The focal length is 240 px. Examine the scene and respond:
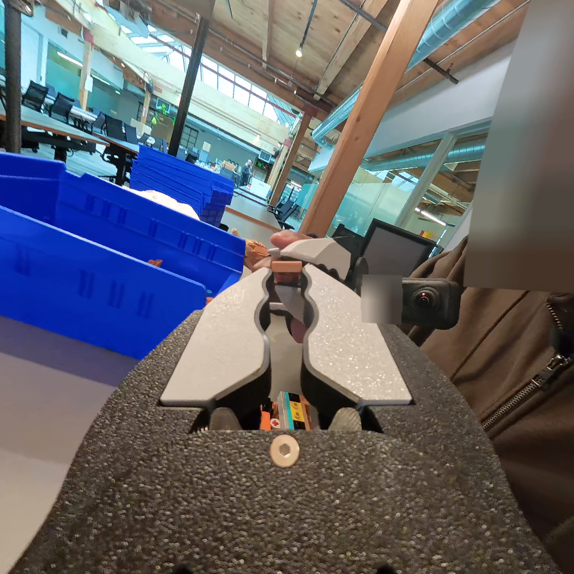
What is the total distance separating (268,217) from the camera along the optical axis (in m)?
2.307

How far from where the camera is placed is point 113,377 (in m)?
0.201

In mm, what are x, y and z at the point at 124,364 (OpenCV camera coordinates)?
(-146, 70, 217)

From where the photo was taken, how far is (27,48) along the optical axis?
14.733 feet

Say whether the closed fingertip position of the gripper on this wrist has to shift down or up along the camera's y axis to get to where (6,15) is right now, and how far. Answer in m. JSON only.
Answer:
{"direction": "up", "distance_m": 0.492}

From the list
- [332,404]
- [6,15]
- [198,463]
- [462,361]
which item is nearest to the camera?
[198,463]

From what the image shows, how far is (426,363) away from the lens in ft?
0.239

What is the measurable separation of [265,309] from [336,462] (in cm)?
6.2

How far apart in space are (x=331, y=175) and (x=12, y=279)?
5.759 ft

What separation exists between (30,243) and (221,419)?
21.9 centimetres

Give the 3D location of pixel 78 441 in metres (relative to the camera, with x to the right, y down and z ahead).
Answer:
(-0.134, 0.099, 0.154)

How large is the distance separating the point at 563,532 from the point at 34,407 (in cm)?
39.1

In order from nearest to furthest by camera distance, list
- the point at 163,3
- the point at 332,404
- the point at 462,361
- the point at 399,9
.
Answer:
the point at 332,404 < the point at 462,361 < the point at 399,9 < the point at 163,3

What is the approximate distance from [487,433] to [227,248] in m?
0.387

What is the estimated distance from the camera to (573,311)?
0.704 feet

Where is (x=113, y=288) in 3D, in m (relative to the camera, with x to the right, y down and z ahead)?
(-0.138, 0.001, 0.192)

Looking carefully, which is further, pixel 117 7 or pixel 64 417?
pixel 117 7

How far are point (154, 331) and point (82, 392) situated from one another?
0.205 ft

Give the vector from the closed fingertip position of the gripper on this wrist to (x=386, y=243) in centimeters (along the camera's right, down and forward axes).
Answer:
(38.7, -16.0, 79.2)

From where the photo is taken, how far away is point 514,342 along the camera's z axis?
25.1cm

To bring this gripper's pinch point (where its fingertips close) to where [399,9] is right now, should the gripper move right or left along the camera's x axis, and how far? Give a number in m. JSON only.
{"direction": "right", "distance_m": 0.685}

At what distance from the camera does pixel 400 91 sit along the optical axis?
4.094 m

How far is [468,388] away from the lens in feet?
0.882

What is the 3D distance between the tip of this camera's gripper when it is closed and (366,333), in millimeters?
72

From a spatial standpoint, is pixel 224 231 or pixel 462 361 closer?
pixel 462 361

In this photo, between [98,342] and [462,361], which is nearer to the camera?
[98,342]

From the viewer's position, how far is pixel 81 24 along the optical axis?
4.736m
